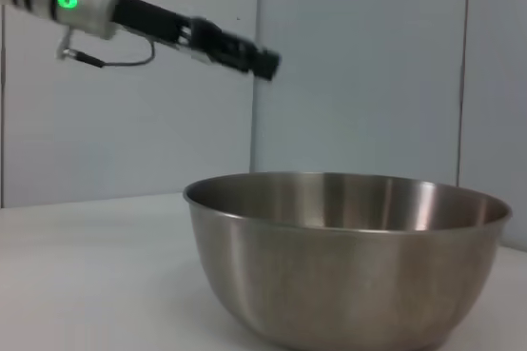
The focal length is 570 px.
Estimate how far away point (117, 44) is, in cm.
83.9
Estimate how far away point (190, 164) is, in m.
0.925
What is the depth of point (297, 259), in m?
0.338
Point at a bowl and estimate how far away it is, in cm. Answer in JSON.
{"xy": [346, 269], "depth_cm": 33.0}
